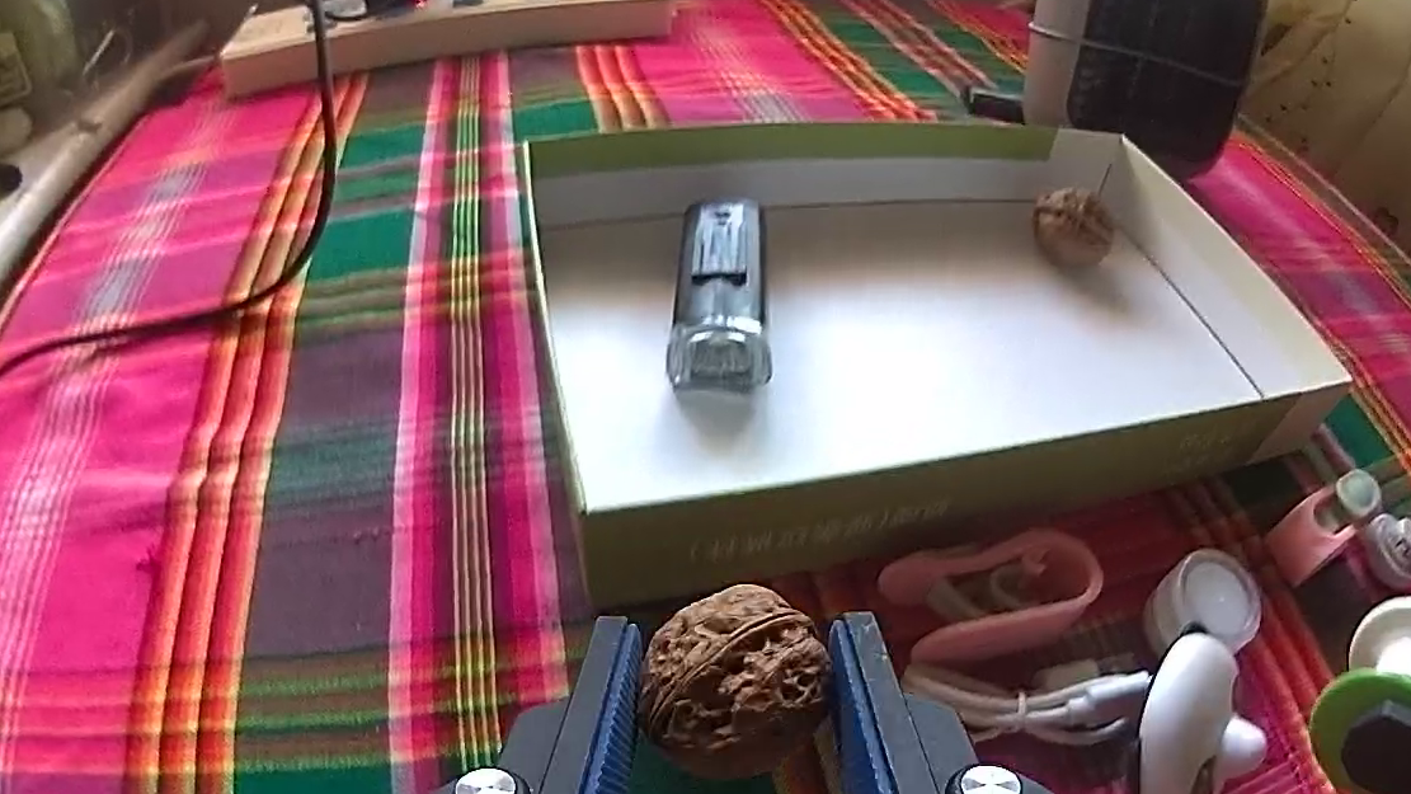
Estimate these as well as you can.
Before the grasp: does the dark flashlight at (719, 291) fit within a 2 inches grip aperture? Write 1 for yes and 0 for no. 1
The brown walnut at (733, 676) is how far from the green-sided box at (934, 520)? ~3.3 inches
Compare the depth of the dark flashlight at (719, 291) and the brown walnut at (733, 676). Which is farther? the dark flashlight
